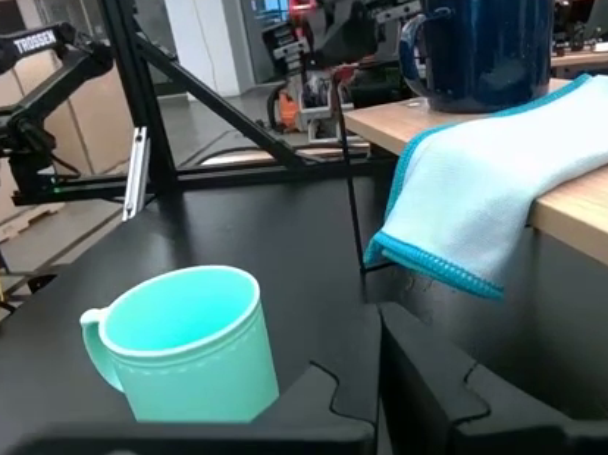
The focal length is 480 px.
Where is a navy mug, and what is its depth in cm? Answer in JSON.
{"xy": [485, 24], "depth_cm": 30.8}
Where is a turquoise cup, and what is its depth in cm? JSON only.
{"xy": [212, 376], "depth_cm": 23.5}
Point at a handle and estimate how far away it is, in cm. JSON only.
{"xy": [410, 31], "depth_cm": 31.4}
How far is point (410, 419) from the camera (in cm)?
7.7
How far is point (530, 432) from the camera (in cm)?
4.1
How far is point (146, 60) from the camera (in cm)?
69.6
